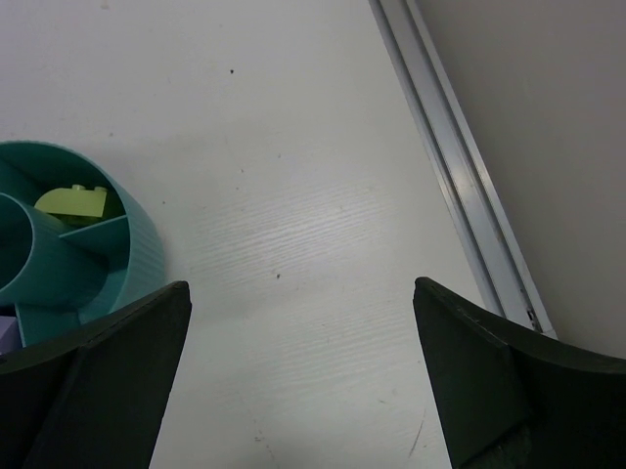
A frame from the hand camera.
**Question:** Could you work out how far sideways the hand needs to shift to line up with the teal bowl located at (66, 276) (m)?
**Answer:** 0.152 m left

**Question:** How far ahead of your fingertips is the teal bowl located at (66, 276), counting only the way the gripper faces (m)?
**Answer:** 0.056 m

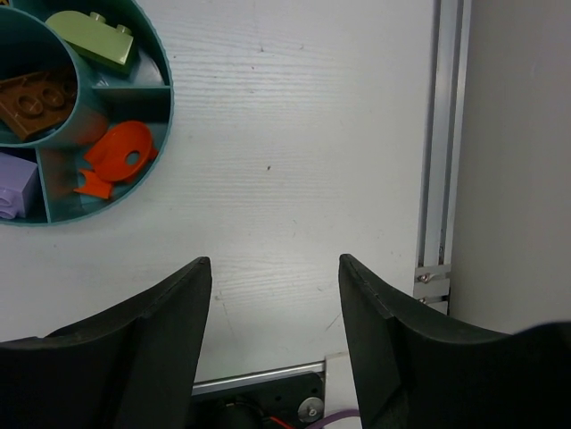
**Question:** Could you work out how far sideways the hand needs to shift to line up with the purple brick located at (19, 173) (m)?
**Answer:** 0.134 m left

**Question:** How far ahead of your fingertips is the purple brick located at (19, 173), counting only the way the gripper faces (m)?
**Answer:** 0.053 m

